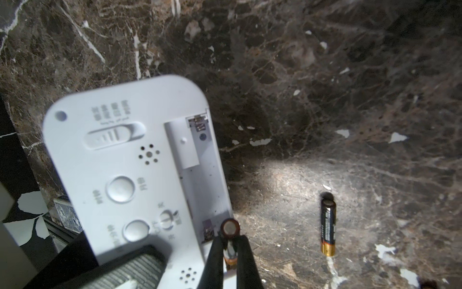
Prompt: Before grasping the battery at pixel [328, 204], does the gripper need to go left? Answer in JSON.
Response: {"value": false}

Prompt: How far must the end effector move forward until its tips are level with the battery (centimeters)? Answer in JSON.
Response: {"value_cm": 2.9}

